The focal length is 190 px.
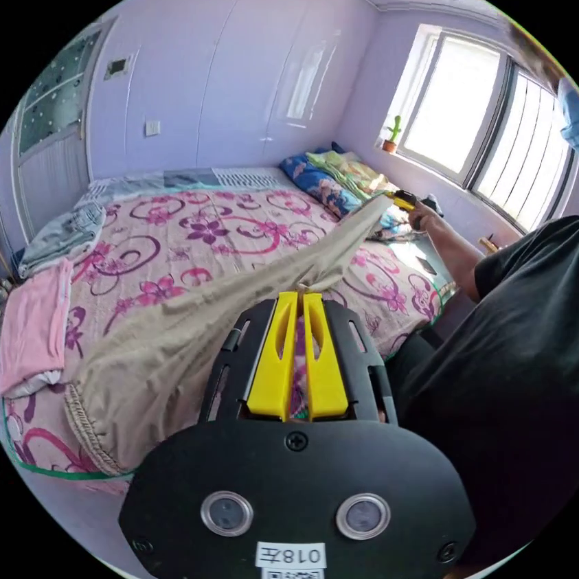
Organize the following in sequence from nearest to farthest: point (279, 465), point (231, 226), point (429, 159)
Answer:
point (279, 465)
point (231, 226)
point (429, 159)

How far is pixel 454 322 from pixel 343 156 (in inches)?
63.19

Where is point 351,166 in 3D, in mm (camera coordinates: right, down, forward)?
(447, -919, 1223)

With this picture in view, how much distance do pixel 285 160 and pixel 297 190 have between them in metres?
0.53

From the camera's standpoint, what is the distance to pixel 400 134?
1.12 metres

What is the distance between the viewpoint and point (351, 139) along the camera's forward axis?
1442 mm

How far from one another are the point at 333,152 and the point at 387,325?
1.52m

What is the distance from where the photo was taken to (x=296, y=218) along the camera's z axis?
0.90m

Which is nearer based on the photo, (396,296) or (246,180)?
(396,296)

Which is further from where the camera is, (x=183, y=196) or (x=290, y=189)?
(x=290, y=189)

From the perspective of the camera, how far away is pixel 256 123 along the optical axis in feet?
3.97

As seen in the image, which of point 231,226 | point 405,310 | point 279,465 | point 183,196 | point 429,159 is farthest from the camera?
point 429,159

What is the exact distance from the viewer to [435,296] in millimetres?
725

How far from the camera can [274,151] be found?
1466 mm

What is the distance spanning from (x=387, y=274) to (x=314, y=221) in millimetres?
436

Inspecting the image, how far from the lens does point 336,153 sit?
137.7 centimetres

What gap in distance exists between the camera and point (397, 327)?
54.5 centimetres

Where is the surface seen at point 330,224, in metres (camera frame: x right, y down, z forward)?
(0.206, -0.337, 0.950)

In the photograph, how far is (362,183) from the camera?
1079mm

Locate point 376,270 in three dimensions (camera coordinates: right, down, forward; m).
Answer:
(0.354, -0.080, 0.735)

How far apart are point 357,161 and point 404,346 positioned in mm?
1566

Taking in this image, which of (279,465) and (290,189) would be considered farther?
(290,189)

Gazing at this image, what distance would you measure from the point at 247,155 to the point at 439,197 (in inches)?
60.89
